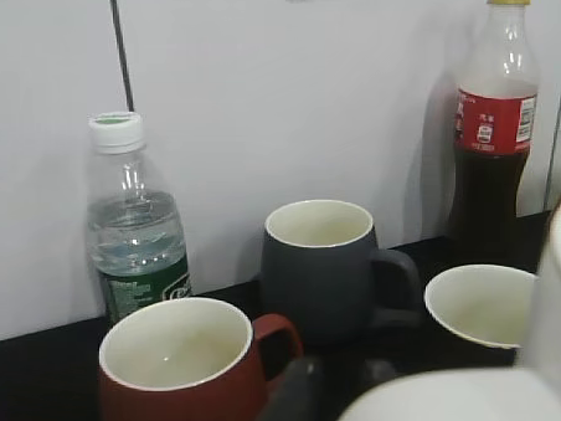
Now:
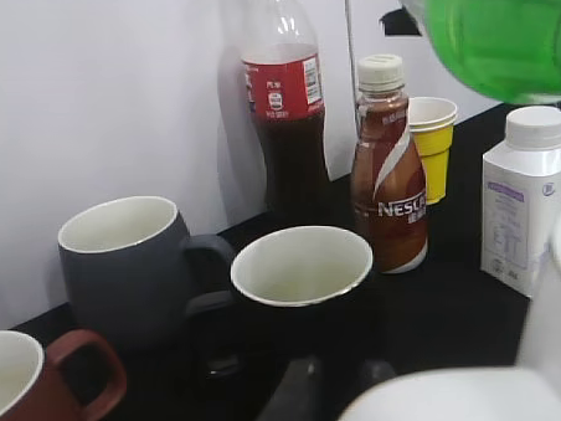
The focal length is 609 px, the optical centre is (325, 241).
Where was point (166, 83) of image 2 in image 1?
[382, 100]
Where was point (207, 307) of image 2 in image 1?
[395, 322]
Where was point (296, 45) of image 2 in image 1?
[518, 83]
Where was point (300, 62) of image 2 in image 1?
[519, 100]
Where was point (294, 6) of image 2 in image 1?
[524, 46]
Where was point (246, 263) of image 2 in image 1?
[440, 290]
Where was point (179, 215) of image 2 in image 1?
[373, 227]
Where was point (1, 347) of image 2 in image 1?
[216, 314]
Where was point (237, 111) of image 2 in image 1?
[438, 135]
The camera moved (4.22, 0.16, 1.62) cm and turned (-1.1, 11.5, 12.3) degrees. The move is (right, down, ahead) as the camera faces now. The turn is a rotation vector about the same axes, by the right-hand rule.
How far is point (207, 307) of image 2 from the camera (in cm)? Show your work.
Same point in image 1: (395, 322)
Lens distortion: small
Without the rotation = (395, 322) rotated by (1.1, -11.5, -12.3) degrees = (288, 306)
Shift in x = 288 - 207 = 81 px
Pixels from centre = 288 - 325 = -37 px
Depth = (focal length · move right - pixels from centre · move ahead) / shift = (609 · 4.22 - (-37) · 1.62) / 81 = (2569.98 - (-59.94)) / 81 = 2629.92 / 81 = 32.5 cm
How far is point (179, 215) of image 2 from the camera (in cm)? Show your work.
Same point in image 1: (373, 227)
Lens distortion: small
Without the rotation = (373, 227) rotated by (1.1, -11.5, -12.3) degrees = (246, 218)
Shift in x = 246 - 179 = 67 px
Pixels from centre = 246 - 325 = -79 px
Depth = (focal length · move right - pixels from centre · move ahead) / shift = (609 · 4.22 - (-79) · 1.62) / 67 = (2569.98 - (-127.98)) / 67 = 2697.96 / 67 = 40.3 cm
